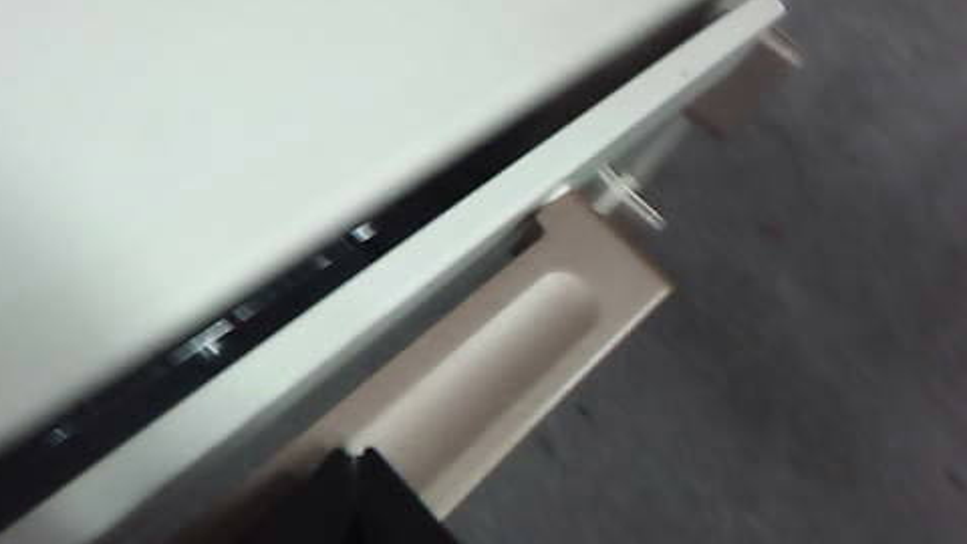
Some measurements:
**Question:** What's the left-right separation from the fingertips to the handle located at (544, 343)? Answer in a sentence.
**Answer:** For the fingers to line up with the handle located at (544, 343), the hand should shift 2.8 cm to the right.

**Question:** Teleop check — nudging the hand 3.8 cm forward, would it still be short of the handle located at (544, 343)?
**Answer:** no

